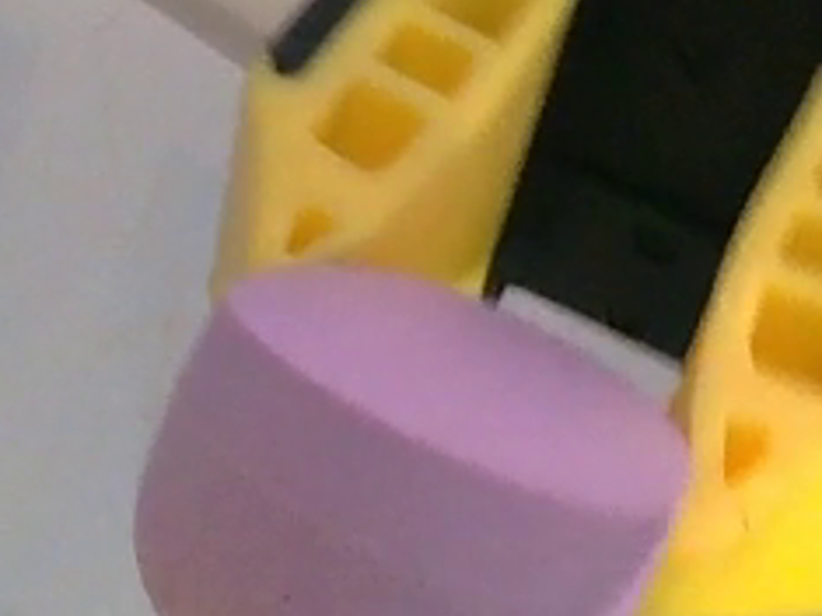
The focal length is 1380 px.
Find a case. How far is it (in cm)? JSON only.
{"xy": [407, 505], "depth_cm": 8.9}
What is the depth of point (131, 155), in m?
0.665
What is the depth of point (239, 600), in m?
0.093
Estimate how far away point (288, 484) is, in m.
0.090
